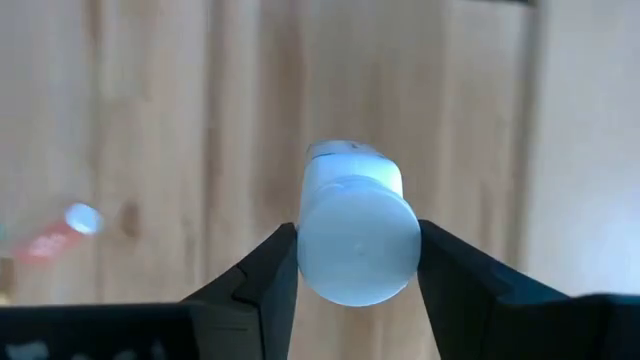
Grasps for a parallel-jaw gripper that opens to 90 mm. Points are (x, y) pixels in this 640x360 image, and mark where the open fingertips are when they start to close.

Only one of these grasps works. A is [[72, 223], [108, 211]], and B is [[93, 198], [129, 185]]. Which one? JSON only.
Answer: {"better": "A", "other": "misses"}

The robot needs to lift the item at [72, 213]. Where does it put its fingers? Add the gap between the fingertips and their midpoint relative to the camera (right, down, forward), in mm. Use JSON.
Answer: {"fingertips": [[66, 231], [113, 204]], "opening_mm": 47, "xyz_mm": [-208, 32, 283]}

